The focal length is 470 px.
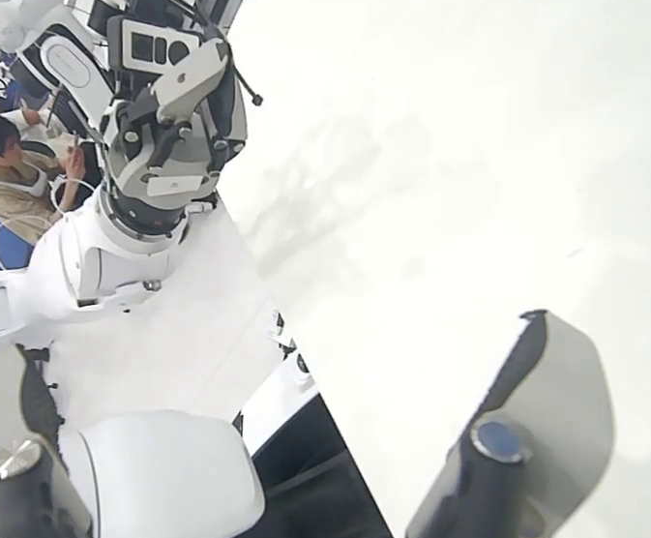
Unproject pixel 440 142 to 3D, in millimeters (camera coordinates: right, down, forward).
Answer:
(74, -81, 315)

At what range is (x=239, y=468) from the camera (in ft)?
1.614

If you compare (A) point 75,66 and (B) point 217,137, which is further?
(A) point 75,66

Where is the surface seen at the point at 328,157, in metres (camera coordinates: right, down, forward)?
(0.002, -0.094, 0.396)

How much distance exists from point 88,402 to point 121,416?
2.891 m

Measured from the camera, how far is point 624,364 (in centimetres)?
20.9

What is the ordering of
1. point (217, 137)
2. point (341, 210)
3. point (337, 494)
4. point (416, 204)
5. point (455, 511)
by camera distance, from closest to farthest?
point (455, 511)
point (217, 137)
point (416, 204)
point (341, 210)
point (337, 494)

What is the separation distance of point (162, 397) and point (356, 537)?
160.8 centimetres

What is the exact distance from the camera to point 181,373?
1.947 metres

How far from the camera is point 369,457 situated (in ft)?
0.932

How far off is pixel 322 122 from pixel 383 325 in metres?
0.206

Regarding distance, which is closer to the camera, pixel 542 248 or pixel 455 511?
pixel 455 511

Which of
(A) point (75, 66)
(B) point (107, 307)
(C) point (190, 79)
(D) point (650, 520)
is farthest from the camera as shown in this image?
(A) point (75, 66)

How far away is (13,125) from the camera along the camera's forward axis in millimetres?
1654

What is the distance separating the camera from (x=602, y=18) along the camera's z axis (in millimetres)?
262

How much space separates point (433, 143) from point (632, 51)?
104 millimetres

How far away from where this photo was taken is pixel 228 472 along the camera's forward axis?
47.5cm

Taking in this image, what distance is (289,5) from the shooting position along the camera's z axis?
1.668 feet

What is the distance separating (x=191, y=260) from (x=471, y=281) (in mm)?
1953

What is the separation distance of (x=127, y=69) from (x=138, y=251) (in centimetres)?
13.6

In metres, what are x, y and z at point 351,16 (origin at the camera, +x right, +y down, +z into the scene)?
(0.020, -0.219, 0.421)

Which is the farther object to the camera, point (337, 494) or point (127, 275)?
point (337, 494)

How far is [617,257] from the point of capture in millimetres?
223
